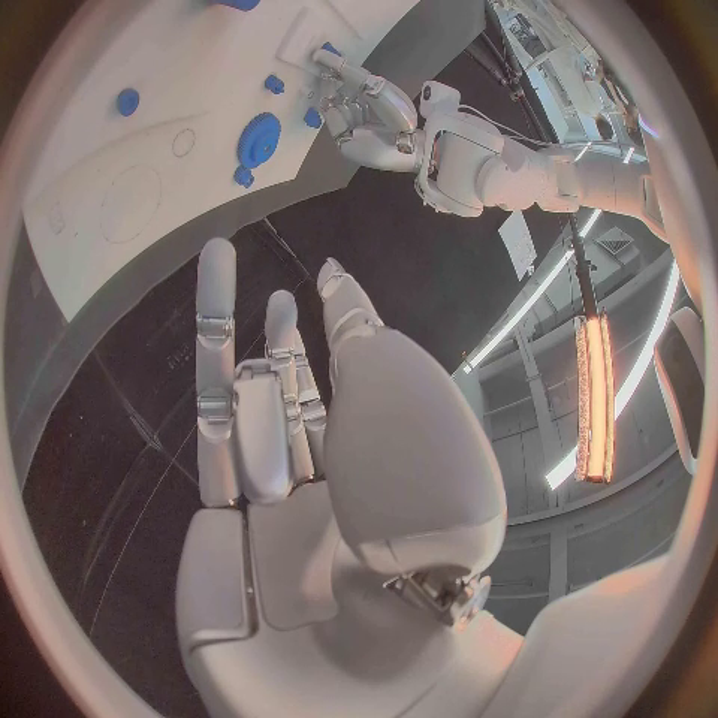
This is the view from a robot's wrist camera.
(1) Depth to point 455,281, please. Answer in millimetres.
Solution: Measured from the camera, point 455,281 is 1007 mm away.
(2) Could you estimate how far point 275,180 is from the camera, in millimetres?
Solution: The camera sees point 275,180 at a depth of 287 mm.
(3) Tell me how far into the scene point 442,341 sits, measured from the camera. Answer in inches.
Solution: Point 442,341 sits 44.4 in from the camera.
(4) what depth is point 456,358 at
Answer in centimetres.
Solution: Measured from the camera, point 456,358 is 116.6 cm away.
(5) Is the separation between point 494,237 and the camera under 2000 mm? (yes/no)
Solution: yes
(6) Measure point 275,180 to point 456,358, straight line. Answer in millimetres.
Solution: distance from point 275,180 to point 456,358 is roughly 1208 mm
